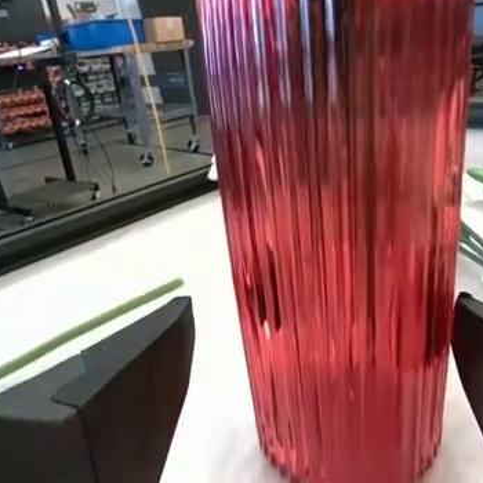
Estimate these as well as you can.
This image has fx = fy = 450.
If you covered the right half of this photo with your hand, would most of the red vase still be visible?
=> no
Which half of the photo would you search to find the red vase, right or left?
=> right
